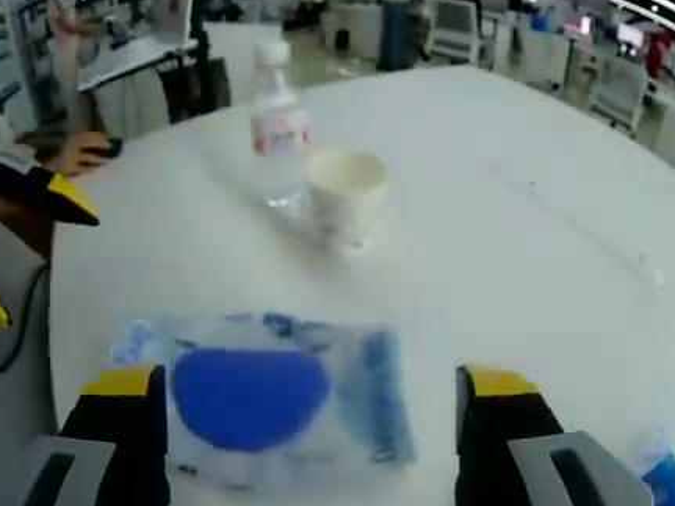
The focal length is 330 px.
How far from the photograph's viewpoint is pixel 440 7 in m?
2.08

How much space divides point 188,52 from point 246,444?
2.288ft

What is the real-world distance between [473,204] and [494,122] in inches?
12.27

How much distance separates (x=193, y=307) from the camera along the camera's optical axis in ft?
0.86

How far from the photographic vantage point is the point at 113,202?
1.218 ft

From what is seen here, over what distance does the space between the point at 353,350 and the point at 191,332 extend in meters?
0.13

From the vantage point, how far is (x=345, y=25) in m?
4.10

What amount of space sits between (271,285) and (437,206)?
209 millimetres

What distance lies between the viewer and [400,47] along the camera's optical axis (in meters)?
3.08

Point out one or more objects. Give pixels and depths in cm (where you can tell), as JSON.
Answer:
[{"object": "small blue packet", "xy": [669, 492]}, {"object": "paper cup", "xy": [343, 196], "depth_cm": 25.1}, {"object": "water bottle", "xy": [279, 137]}, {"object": "white round table", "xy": [536, 232], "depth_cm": 33.6}]

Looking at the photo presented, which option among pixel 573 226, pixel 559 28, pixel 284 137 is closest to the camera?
pixel 284 137

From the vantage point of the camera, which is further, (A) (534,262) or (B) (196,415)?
(A) (534,262)

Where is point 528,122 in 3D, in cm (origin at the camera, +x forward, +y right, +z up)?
(58.5, 41.4, 26.4)

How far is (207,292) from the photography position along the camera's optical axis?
27.6 cm

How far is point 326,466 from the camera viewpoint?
17.8 cm

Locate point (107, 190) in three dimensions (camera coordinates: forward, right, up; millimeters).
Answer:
(395, -335, 87)

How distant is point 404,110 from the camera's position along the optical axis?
58.9 centimetres

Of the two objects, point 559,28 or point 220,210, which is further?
point 559,28
